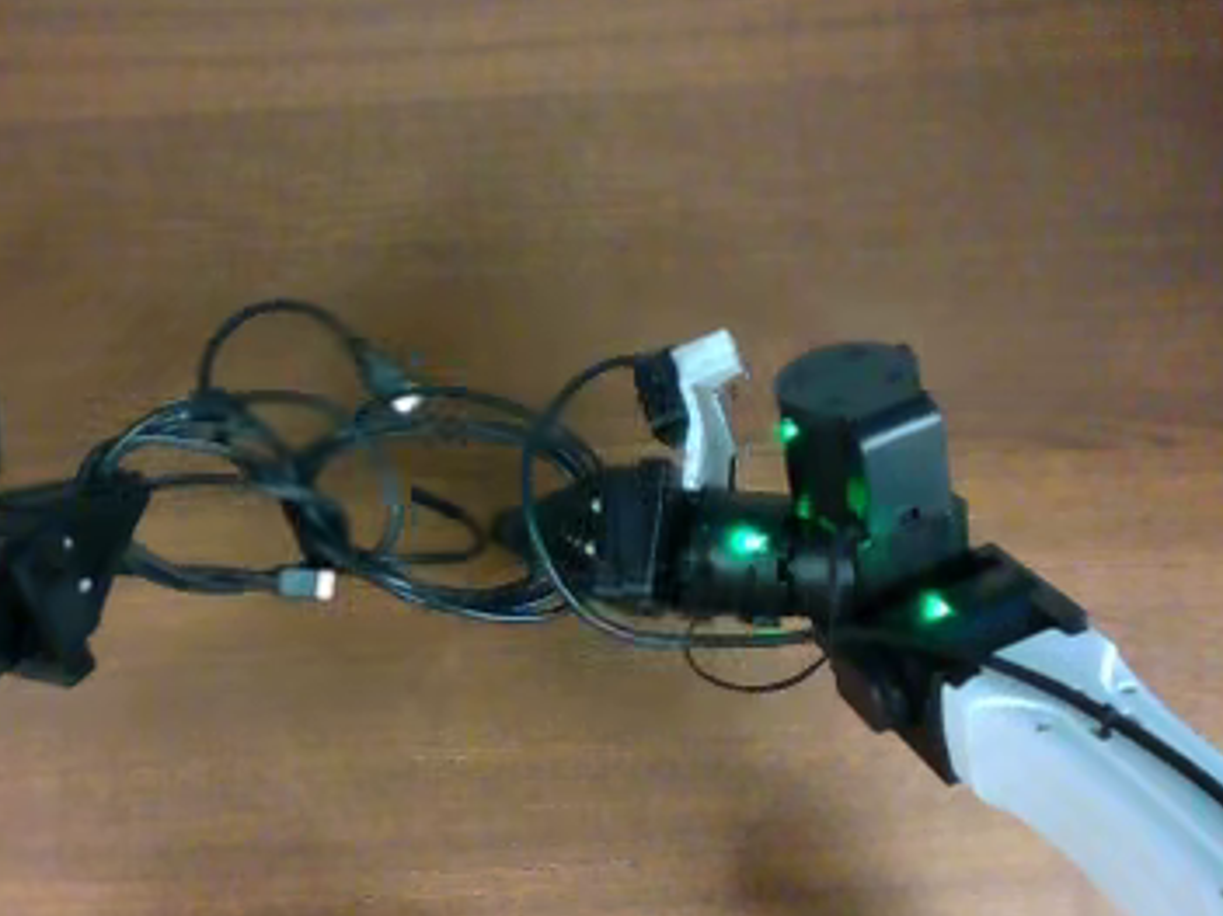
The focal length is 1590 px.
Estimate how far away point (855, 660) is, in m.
0.635
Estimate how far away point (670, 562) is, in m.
0.717
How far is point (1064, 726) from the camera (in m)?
0.558
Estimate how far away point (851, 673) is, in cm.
63.7
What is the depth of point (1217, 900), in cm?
47.9
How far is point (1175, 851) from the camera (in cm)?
49.9
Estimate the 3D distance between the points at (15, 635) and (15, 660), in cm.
1.5
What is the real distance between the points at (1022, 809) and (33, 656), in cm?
38.3
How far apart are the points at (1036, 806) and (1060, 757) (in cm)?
3.3
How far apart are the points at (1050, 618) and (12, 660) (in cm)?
40.7
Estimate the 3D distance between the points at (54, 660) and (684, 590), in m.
0.283
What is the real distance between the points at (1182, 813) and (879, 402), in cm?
19.5
